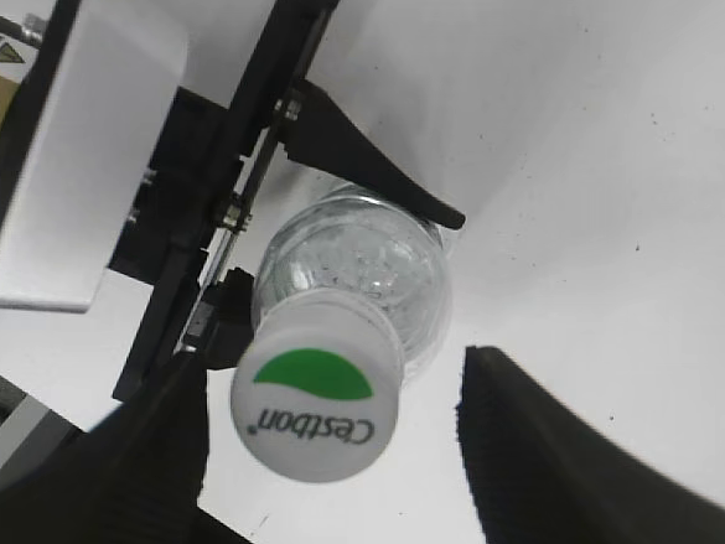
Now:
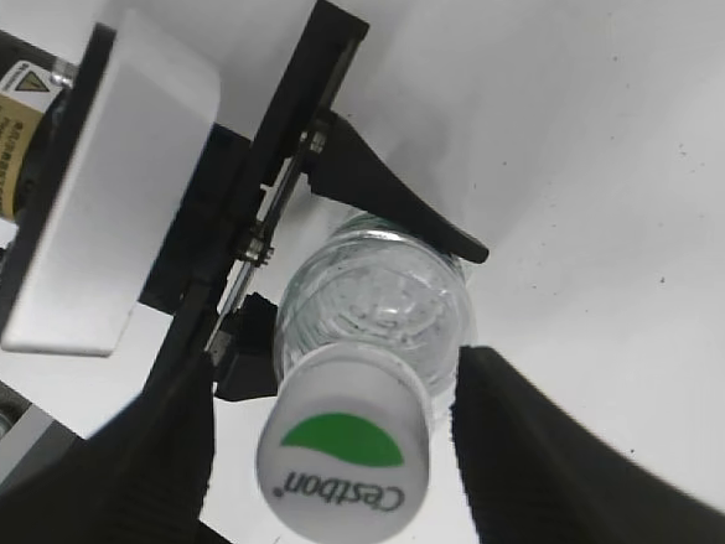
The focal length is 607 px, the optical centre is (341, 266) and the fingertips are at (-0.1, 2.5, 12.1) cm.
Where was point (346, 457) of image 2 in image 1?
[317, 392]
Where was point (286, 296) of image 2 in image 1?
[264, 259]
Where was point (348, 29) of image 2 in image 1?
[320, 0]
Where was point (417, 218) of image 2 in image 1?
[394, 184]
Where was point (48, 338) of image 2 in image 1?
[26, 293]
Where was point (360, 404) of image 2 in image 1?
[330, 340]
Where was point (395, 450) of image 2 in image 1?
[365, 383]
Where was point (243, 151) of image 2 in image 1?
[218, 119]
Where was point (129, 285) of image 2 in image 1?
[104, 238]
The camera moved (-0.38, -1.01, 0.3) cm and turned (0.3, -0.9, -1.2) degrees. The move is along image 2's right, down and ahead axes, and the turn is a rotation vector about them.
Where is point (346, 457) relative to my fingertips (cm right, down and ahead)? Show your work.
In image 1: (317, 392)
Lens distortion: small
Corrected for the turn = (317, 392) rotated by (-0.3, 0.9, 1.2) degrees = (324, 395)
Disparity in y = 395 - 457 = -62 px
Pixels from centre = 395 - 266 = 129 px
Depth = (focal length × move down - pixels from centre × move ahead) / disparity = (607 × (-1.01) - 129 × 0.3) / (-62) = (-613.07 - 38.7) / (-62) = -651.77 / (-62) = 10.5 cm
Right of the camera = (x - centre x) × depth / focal length = (346 - 341) × 10.5 / 607 = 0.1 cm
Down from the camera = (y - centre y) × depth / focal length = (457 - 266) × 10.5 / 607 = 3.3 cm
Offset = (right, down, depth) - fingertips = (0.1, 3.3, 10.5) - (-0.1, 2.5, 12.1) = (0.2, 0.8, -1.6) cm
Between the fingers? yes
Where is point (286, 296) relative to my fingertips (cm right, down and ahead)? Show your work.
In image 1: (264, 259)
Lens distortion: small
Corrected for the turn = (264, 259) rotated by (-0.3, 0.9, 1.2) degrees = (274, 261)
Disparity in y = 261 - 296 = -35 px
Pixels from centre = 261 - 266 = -5 px
Depth = (focal length × move down - pixels from centre × move ahead) / disparity = (607 × (-1.01) - (-5) × 0.3) / (-35) = (-613.07 - (-1.5)) / (-35) = -611.57 / (-35) = 17.5 cm
Right of the camera = (x - centre x) × depth / focal length = (286 - 341) × 17.5 / 607 = -1.6 cm
Down from the camera = (y - centre y) × depth / focal length = (296 - 266) × 17.5 / 607 = 0.9 cm
Offset = (right, down, depth) - fingertips = (-1.6, 0.9, 17.5) - (-0.1, 2.5, 12.1) = (-1.5, -1.6, 5.4) cm
Between the fingers? no
